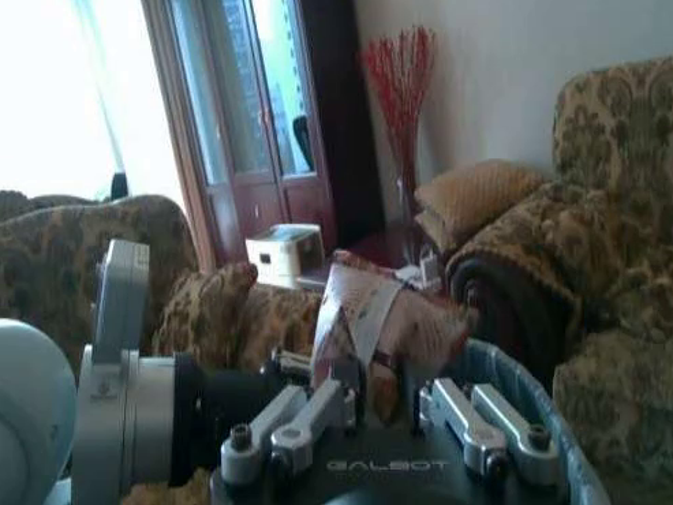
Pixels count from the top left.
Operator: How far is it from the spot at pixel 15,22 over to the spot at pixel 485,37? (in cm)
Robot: about 323.1 centimeters
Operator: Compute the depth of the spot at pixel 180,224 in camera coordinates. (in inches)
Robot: about 64.4 inches
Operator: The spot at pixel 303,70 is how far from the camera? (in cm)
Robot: about 236.2 centimeters
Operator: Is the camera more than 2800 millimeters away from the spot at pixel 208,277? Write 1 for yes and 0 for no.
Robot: 0
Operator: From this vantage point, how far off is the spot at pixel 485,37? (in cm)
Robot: about 206.1 centimeters
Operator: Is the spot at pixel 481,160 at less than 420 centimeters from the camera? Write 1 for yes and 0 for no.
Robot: 1
